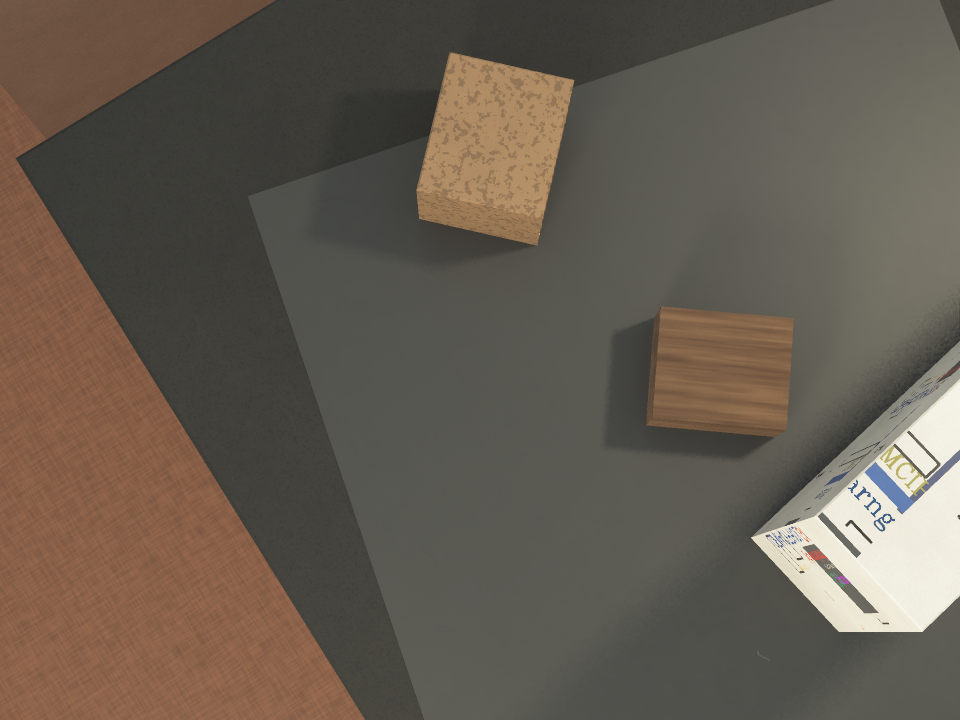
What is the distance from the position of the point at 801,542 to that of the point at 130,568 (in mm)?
1122

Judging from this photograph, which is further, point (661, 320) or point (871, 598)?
point (661, 320)

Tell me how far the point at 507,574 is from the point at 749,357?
0.502 feet

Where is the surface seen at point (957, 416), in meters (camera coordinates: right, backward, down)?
(0.188, -0.730, 0.022)

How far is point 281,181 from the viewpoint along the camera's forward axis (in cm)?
90.7

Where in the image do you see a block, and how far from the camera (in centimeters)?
(720, 372), 86.4 centimeters

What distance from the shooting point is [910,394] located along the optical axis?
858 mm

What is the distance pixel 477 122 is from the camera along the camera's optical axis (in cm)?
84.9

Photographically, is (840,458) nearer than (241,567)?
Yes

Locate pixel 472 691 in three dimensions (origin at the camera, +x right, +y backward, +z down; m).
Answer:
(-0.004, -0.872, 0.156)

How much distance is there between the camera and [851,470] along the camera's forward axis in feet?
2.514

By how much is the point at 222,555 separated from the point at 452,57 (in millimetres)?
1027

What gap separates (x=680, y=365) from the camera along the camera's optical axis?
2.834 ft

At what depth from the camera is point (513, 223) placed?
867 millimetres

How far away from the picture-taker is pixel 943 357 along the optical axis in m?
0.891

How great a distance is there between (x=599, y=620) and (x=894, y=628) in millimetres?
164

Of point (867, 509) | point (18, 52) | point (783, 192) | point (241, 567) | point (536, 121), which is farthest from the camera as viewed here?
point (241, 567)

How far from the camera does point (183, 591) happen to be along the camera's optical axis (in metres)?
1.792
